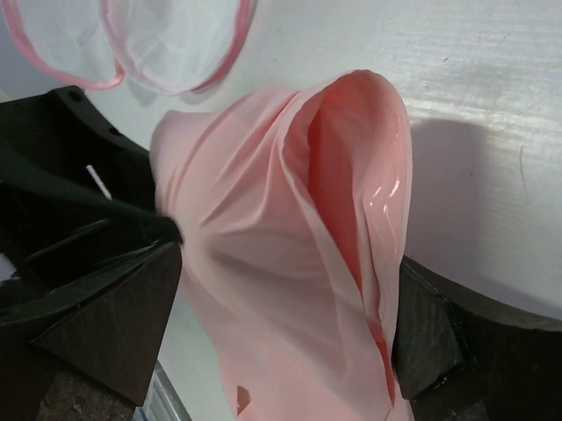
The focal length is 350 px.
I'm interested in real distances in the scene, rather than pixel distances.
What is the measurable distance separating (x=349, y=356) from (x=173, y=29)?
0.304 m

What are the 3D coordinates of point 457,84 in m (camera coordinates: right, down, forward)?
(0.071, -0.052, 0.142)

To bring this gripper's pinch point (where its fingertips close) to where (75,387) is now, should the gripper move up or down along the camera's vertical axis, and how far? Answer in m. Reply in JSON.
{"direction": "down", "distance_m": 0.022}

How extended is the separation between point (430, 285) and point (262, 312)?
0.267 ft

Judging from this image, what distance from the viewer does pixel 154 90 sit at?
0.309 m

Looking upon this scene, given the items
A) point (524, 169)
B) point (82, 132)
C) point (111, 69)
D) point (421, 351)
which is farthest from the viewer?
point (111, 69)

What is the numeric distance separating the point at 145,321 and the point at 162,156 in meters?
0.096

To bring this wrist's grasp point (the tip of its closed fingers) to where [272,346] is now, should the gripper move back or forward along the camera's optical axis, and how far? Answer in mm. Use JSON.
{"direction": "forward", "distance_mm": 63}

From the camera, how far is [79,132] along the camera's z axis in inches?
8.52

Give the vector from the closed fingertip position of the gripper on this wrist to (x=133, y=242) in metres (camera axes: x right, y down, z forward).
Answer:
(-0.072, -0.001, 0.024)

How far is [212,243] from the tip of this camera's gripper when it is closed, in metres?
0.029

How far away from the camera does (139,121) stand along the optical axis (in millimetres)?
422

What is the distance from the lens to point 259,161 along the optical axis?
0.140 metres

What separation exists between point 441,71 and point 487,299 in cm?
10.4

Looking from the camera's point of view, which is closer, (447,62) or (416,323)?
(416,323)

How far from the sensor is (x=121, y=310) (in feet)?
0.320

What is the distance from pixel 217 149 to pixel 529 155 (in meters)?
0.123

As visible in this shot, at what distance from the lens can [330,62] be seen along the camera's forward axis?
0.194m

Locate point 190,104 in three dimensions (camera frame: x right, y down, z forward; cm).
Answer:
(-9.0, -9.6, 31.9)

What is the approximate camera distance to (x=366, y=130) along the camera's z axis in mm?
127

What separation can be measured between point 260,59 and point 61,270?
0.597ft

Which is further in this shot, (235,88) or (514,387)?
(235,88)

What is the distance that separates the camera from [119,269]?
0.354ft

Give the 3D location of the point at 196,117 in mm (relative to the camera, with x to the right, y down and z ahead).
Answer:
(-47, -47, 175)

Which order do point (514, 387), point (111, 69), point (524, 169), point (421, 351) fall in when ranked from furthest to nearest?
point (111, 69) → point (524, 169) → point (421, 351) → point (514, 387)

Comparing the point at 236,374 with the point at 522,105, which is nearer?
the point at 522,105

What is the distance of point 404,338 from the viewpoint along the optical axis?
0.110 metres
